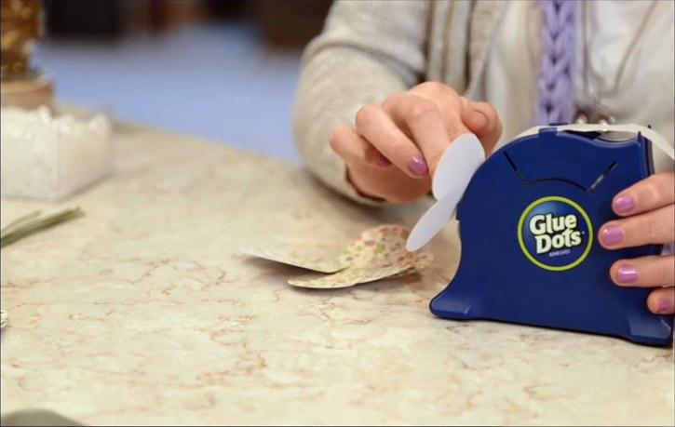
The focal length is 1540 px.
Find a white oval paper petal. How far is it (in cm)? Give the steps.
Pixel: (434, 220)
Opposite edges: (408, 249), (462, 188)
Size in the image = sqrt((462 - 408)**2 + (249 - 188)**2) = 81 px
True size ~ 4.6 cm
Distance = focal length * true size / size in the image = 1540 * 4.6 / 81 = 87.5 cm
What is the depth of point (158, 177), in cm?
115.0
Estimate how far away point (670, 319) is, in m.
0.836
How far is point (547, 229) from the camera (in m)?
0.841
